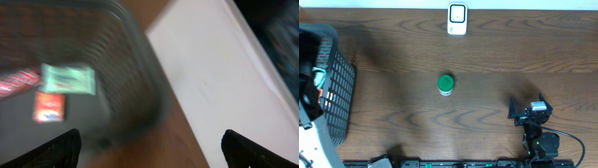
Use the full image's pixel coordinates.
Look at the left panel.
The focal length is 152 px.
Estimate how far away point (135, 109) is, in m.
0.375
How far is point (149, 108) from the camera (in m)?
0.331
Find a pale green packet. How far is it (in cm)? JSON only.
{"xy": [67, 79], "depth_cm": 45.9}
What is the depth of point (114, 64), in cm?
42.8
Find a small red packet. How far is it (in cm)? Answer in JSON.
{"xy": [48, 106], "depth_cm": 40.8}
